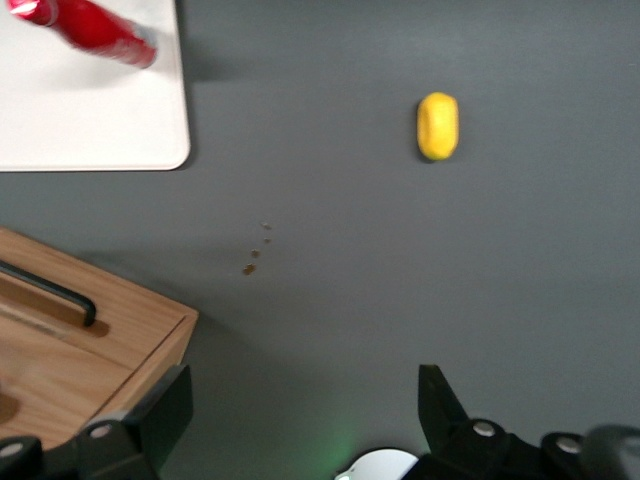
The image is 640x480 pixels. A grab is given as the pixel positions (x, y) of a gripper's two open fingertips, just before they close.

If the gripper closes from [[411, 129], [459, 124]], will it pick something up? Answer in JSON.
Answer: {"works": true}

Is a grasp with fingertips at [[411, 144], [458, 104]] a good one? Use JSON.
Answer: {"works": true}

